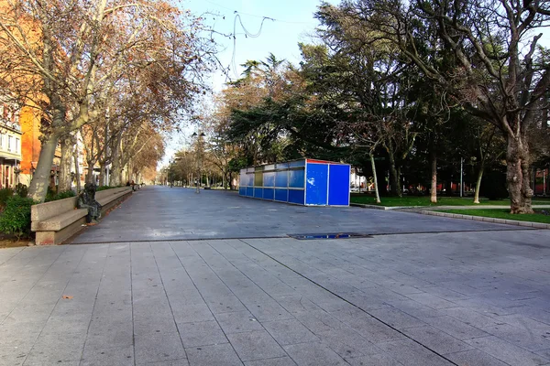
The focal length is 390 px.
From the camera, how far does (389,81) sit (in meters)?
27.6

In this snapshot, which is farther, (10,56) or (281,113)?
(281,113)

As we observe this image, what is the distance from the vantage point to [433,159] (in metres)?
28.1

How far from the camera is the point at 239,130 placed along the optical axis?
32406 millimetres

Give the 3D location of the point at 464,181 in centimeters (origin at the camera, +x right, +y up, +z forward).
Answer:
(2151, 16, 4472)

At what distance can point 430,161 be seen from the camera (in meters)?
32.0

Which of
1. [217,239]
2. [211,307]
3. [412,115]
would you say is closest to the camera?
[211,307]

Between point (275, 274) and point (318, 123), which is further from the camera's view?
point (318, 123)

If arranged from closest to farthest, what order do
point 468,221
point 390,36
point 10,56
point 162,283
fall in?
1. point 162,283
2. point 10,56
3. point 468,221
4. point 390,36

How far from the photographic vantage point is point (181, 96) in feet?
50.1

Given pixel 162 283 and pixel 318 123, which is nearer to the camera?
pixel 162 283

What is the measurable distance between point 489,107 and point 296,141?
1850 cm

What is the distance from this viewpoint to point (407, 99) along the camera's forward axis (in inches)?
1079

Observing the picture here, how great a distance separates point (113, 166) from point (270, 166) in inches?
672

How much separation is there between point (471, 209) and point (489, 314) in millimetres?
16139

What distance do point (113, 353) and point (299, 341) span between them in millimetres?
1691

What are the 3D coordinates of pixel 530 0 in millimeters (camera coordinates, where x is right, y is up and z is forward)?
(10371, 7429, 15984)

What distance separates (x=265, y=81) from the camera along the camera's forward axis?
132 feet

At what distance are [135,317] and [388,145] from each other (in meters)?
26.5

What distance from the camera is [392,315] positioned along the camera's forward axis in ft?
14.9

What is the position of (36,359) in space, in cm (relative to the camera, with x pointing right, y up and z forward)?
(-203, -150, 335)

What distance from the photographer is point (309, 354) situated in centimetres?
350

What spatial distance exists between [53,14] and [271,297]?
10830 millimetres
